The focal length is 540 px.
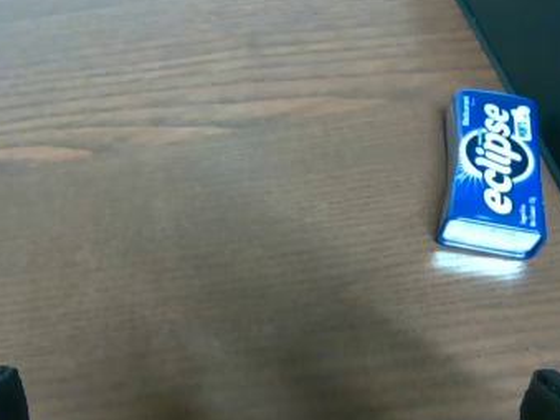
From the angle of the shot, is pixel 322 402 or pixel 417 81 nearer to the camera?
pixel 322 402

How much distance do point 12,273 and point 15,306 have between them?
0.02 m

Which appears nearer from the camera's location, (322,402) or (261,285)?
(322,402)

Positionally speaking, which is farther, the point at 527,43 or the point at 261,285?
the point at 527,43

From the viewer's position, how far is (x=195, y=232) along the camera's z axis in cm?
24.3

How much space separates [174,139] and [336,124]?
0.278ft

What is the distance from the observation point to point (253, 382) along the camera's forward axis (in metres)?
0.20

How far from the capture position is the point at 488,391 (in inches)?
7.61

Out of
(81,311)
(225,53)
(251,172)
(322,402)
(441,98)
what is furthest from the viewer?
(225,53)

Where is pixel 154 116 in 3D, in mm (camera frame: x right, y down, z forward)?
(-69, -51, 292)

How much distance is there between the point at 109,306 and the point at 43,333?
0.092ft

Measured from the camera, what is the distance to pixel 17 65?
1.077 feet

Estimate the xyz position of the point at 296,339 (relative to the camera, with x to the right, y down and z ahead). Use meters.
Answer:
(0.006, 0.050, 0.209)

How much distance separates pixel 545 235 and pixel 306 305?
98 mm

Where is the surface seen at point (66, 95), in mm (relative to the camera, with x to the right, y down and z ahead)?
(-124, -66, 307)

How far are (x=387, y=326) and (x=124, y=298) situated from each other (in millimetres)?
108

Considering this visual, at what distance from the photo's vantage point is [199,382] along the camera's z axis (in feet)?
0.66

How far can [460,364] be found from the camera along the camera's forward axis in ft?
0.66

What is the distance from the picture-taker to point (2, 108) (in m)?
0.30

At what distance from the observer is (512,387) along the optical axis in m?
0.19

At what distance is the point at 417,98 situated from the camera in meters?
0.29

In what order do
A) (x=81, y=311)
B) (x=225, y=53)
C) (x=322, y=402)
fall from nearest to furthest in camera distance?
(x=322, y=402)
(x=81, y=311)
(x=225, y=53)

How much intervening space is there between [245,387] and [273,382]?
1.1cm
